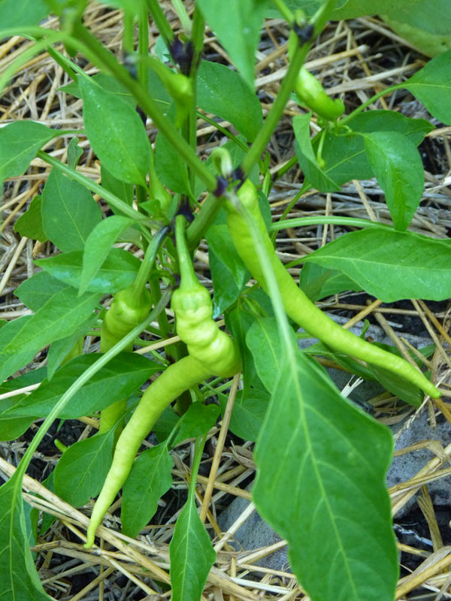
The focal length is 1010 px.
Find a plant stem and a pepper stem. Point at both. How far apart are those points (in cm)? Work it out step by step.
Plant stem: pixel (144, 104), depth ≈ 41.5 cm
Pepper stem: pixel (184, 255), depth ≈ 45.6 cm
Offset in the image plane ≈ 6.2 cm
Depth offset = 45.6 − 41.5 = 4.1 cm
Straight-line distance = √(offset in the image plane² + depth offset²) = √(6.2² + 4.1²) = 7.4 cm
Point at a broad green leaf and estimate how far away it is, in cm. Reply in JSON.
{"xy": [92, 391], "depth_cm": 53.0}
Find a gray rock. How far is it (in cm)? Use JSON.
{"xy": [396, 472], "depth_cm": 63.4}
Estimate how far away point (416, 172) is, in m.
0.48
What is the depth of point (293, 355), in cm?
44.4
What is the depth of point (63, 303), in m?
0.47
